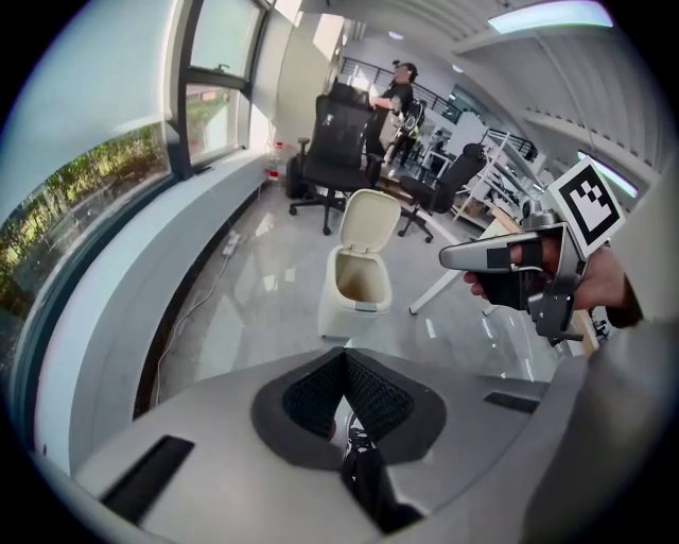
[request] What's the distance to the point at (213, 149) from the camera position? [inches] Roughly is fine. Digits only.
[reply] 39
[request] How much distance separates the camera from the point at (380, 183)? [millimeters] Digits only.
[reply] 2370
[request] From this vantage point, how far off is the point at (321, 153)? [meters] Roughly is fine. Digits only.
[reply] 1.17
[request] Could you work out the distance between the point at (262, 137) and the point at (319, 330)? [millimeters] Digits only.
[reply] 1798
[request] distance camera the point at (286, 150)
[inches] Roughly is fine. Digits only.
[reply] 50
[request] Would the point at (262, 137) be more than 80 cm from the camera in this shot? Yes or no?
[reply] Yes
